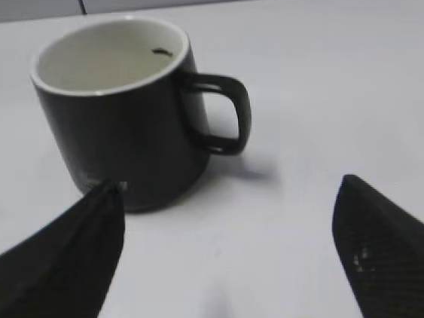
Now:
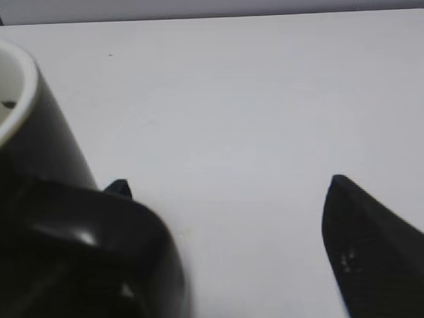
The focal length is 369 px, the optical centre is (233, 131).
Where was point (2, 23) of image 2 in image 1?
[85, 12]
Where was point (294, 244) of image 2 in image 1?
[299, 127]
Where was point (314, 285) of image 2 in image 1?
[311, 143]
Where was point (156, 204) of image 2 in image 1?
[219, 113]
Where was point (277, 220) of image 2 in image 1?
[290, 117]
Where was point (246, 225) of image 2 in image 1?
[272, 120]
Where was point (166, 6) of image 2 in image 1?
out of view
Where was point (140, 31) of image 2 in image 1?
[187, 15]
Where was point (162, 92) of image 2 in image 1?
[210, 54]
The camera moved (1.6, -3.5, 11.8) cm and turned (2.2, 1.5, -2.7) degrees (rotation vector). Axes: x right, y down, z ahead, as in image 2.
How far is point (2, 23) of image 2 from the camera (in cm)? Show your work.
Same point in image 1: (85, 12)
Lens distortion: small
Corrected for the turn = (85, 12) rotated by (-2.2, -1.5, 2.7) degrees = (81, 19)
Shift in x = 81 − 2 = 79 px
Pixels from centre = 81 − 233 = -152 px
Depth = (focal length × move right − pixels from centre × move ahead) ÷ shift = (369 × 1.6 − (-152) × 11.8) ÷ 79 = (590.4 − (-1793.6)) ÷ 79 = 2384 ÷ 79 = 30.2 cm
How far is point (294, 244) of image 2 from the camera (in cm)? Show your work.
Same point in image 1: (299, 127)
Lens distortion: small
Corrected for the turn = (299, 127) rotated by (-2.2, -1.5, 2.7) degrees = (289, 144)
Shift in y = 144 − 244 = -100 px
Pixels from centre = 144 − 131 = 13 px
Depth = (focal length × move down − pixels from centre × move ahead) ÷ shift = (369 × (-3.5) − 13 × 11.8) ÷ (-100) = (-1291.5 − 153.4) ÷ (-100) = -1444.9 ÷ (-100) = 14.4 cm
